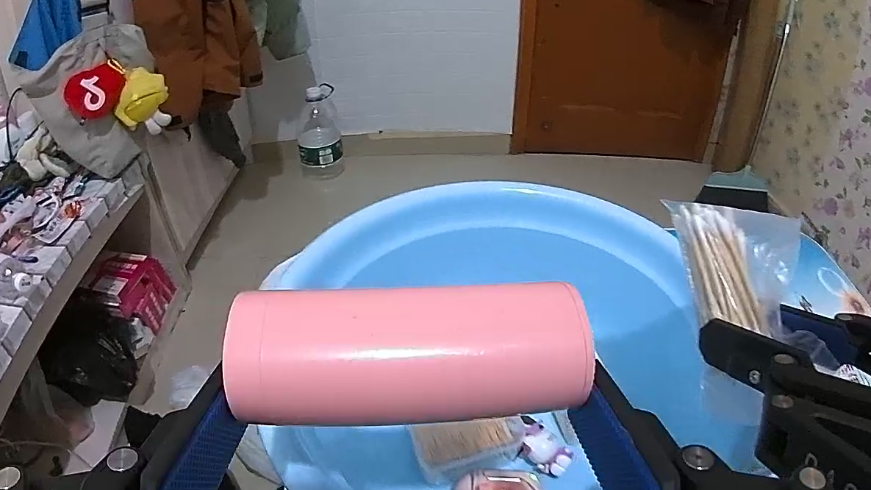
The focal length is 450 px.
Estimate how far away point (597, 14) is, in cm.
134.9
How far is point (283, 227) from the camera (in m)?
1.372
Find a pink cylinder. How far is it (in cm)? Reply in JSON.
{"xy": [351, 355], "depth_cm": 9.3}
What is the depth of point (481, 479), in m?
0.209
